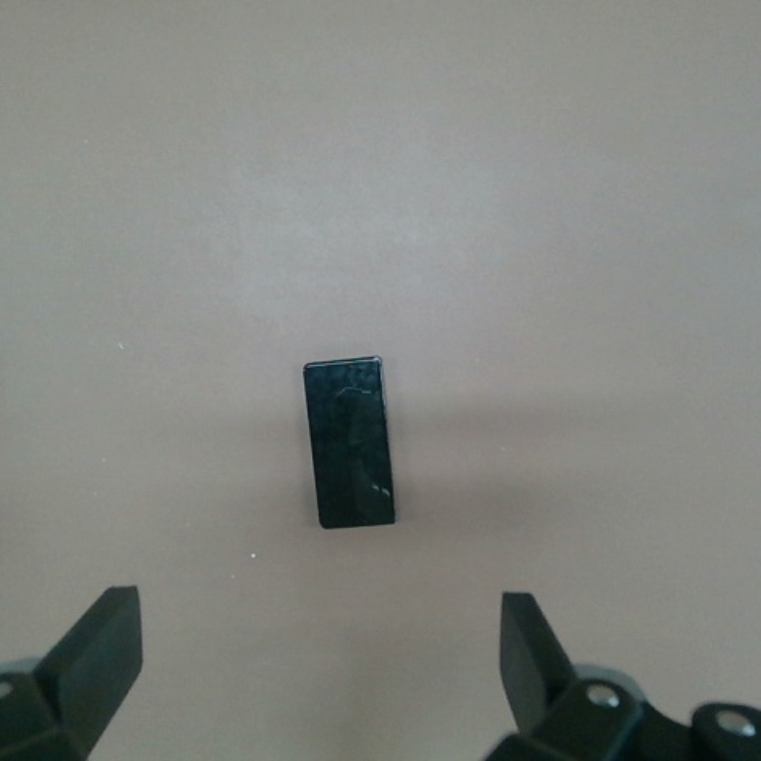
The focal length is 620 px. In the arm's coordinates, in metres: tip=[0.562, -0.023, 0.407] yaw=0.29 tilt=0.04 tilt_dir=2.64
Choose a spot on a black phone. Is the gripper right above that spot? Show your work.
Black phone: at (347, 416)
Going straight down, the gripper lands at: (364, 410)
Offset right in the image ~ -0.015 m
Offset up in the image ~ -0.005 m
Image right, in the arm's axes = (cos(yaw), sin(yaw)) = (cos(0.29), sin(0.29)) = (0.958, 0.286)
Image up, in the arm's axes = (-sin(yaw), cos(yaw)) = (-0.286, 0.958)
Move = offset right * image right + offset up * image up = -0.015 * (0.958, 0.286) + (-0.005) * (-0.286, 0.958) = (-0.013, -0.009) m
Goal = tip + move = (0.562, -0.023) + (-0.013, -0.009) = (0.549, -0.032) m
Distance to move = sqrt((-0.013)**2 + (-0.009)**2) = 0.016 m
Lined up (within 0.02 m)? 0.016 < 0.02, so yes
